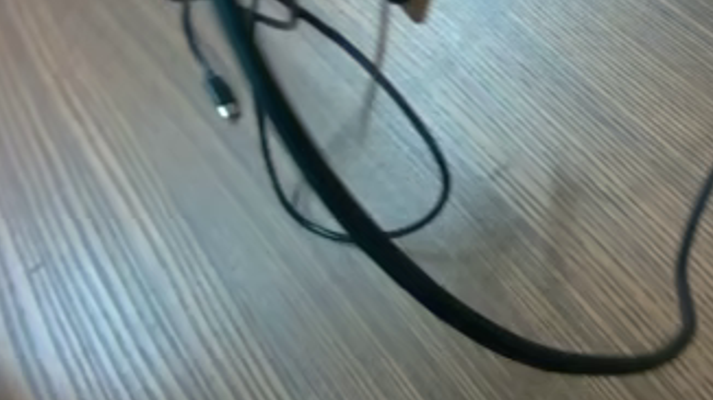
point (42, 53) camera depth: 0.44 m
closest between point (563, 239) and point (173, 298): Point (563, 239)
point (541, 64) depth value: 0.30 m
point (471, 42) observed depth: 0.32 m
distance from camera to point (101, 333): 0.36 m
point (302, 33) camera range: 0.36 m
